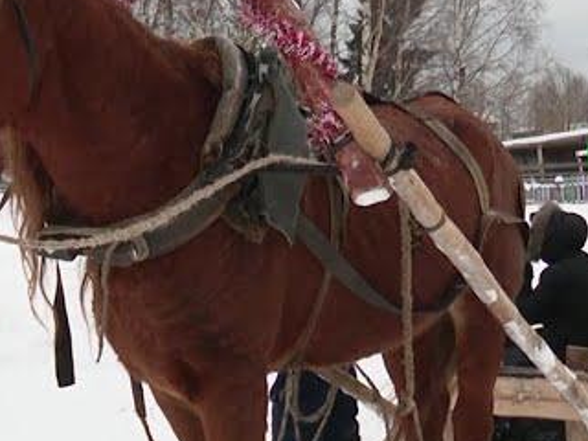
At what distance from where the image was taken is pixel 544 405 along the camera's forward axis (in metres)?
4.09

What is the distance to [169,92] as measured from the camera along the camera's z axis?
2.33m

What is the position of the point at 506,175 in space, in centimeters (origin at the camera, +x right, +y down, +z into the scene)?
(90, -19, 386)

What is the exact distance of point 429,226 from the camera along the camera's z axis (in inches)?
101

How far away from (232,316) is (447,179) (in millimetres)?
1326

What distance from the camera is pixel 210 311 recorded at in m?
2.26

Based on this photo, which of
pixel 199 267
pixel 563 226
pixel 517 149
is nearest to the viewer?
pixel 199 267

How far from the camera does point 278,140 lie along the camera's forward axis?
2.39 m

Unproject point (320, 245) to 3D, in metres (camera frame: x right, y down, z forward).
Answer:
(0.07, 0.07, 2.52)

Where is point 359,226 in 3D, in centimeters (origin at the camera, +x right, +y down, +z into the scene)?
(20, 2, 279)

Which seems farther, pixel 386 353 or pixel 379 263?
pixel 386 353

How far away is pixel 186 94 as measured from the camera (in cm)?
237

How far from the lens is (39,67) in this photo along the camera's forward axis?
2091 mm

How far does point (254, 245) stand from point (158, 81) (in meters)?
0.48

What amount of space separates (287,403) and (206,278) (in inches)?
41.9

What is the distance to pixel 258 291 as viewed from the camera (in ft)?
7.67

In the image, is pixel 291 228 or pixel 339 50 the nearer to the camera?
pixel 291 228

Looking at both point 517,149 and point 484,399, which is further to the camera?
point 517,149

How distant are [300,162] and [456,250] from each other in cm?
62

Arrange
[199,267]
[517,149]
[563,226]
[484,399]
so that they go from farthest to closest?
[517,149] > [563,226] > [484,399] > [199,267]

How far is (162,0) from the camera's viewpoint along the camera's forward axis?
6.97 metres

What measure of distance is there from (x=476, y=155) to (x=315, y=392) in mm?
1506

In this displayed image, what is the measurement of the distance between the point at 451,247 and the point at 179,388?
0.91 m
